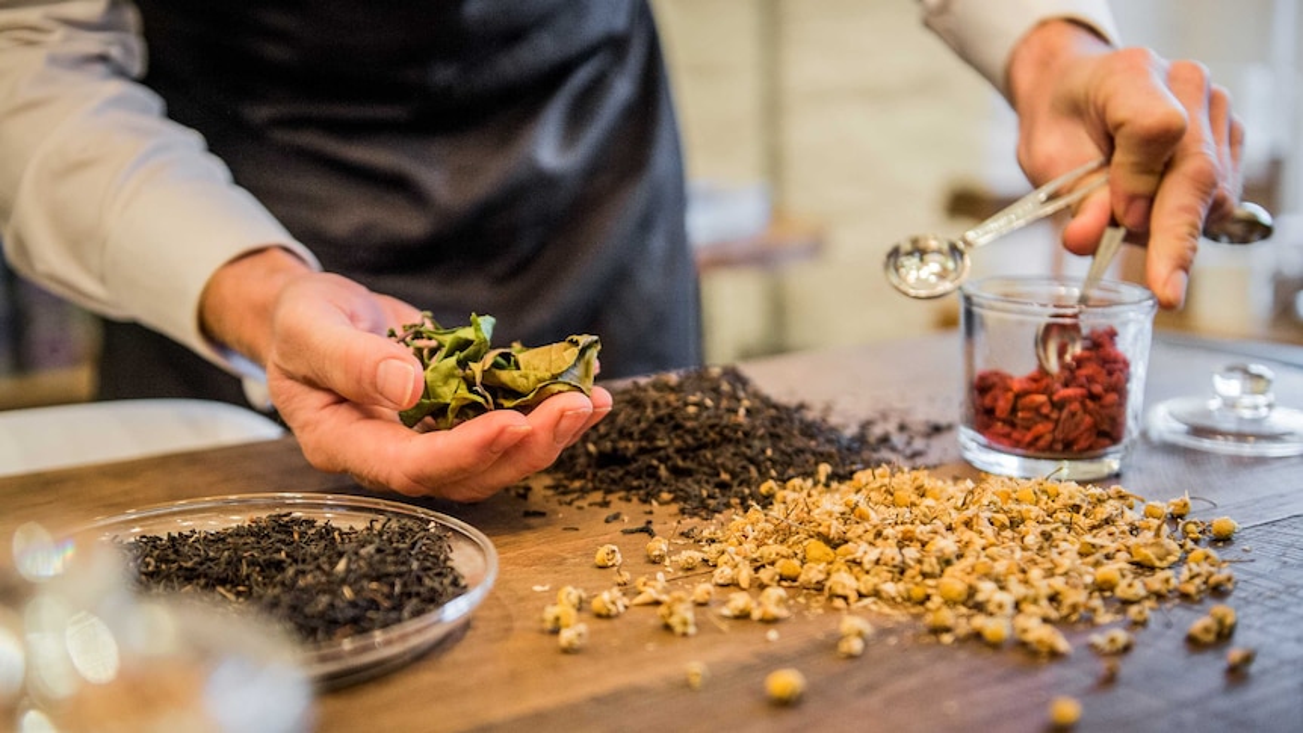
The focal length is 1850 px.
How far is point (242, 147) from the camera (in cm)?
103.6
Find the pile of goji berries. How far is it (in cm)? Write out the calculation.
Pixel: (1058, 402)
Endpoints: (974, 425), (1126, 383)
Apparent size = sqrt((1126 - 974)^2 + (425 - 383)^2) = 158 px
Real size ≈ 7.3 cm
Distance = focal length * real size / apparent size = 1850 * 7.3 / 158 = 85.5 cm
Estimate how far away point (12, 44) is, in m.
0.976
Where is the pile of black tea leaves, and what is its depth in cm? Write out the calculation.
Pixel: (720, 445)
Endpoints: (560, 457), (950, 426)
Apparent size = sqrt((950 - 560)^2 + (457 - 426)^2) = 391 px
Real size ≈ 18.6 cm
Distance = focal length * real size / apparent size = 1850 * 18.6 / 391 = 88.0 cm
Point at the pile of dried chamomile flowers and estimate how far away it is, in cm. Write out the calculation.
Pixel: (939, 556)
Endpoints: (552, 611), (1223, 562)
Apparent size = sqrt((1223 - 552)^2 + (611 - 562)^2) = 673 px
Real size ≈ 26.9 cm
Distance = focal length * real size / apparent size = 1850 * 26.9 / 673 = 73.9 cm
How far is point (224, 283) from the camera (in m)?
0.913
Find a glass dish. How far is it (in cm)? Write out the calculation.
Pixel: (337, 514)
Endpoints: (95, 520), (470, 614)
Apparent size = sqrt((470 - 95)^2 + (614 - 520)^2) = 387 px
Real size ≈ 14.9 cm
Distance = focal length * real size / apparent size = 1850 * 14.9 / 387 = 71.2 cm
